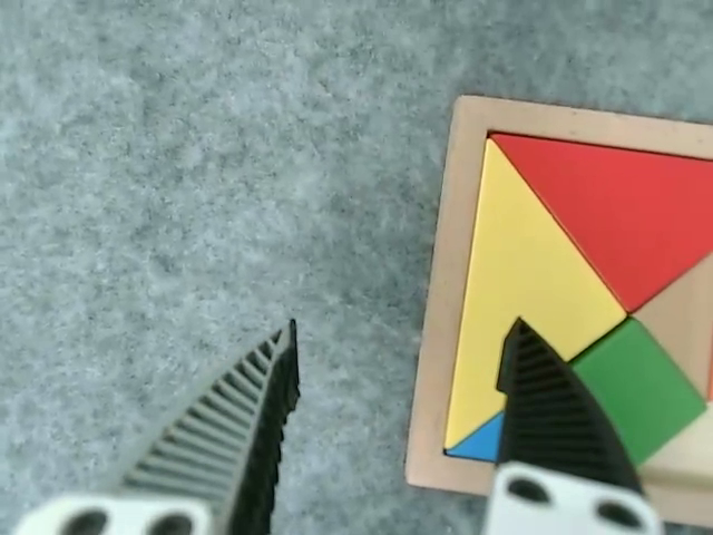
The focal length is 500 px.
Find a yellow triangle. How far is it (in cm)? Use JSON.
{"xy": [528, 273], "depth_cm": 14.4}
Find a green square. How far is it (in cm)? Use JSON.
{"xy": [647, 398], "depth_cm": 14.5}
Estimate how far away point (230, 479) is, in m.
0.081
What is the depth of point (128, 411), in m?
0.156
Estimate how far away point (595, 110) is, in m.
0.147
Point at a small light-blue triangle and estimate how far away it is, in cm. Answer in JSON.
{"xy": [479, 446], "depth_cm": 14.7}
